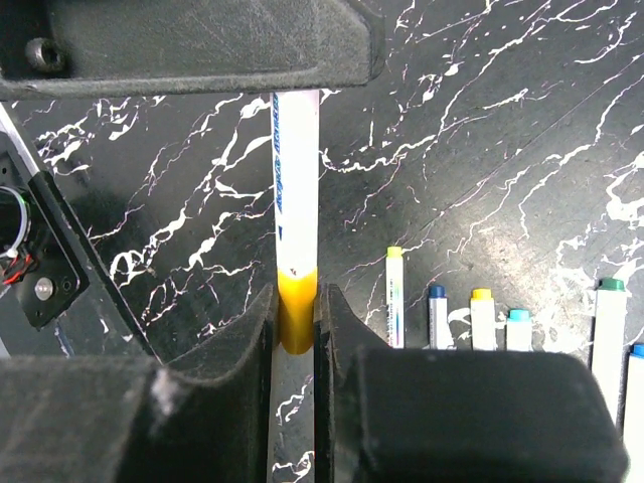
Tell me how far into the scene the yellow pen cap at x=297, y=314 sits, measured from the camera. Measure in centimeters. In this image, the depth of the yellow pen cap at x=297, y=314 is roughly 12.7 cm.
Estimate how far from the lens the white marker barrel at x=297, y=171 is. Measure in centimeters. The white marker barrel at x=297, y=171 appears at a camera distance of 10.6 cm.
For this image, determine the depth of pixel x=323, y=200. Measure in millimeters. The distance from the camera to pixel x=323, y=200 is 280 mm.
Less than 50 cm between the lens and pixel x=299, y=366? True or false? true
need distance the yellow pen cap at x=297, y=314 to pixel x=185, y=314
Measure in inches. A string stretched from the yellow pen cap at x=297, y=314 to pixel x=185, y=314 would measure 8.2 in.
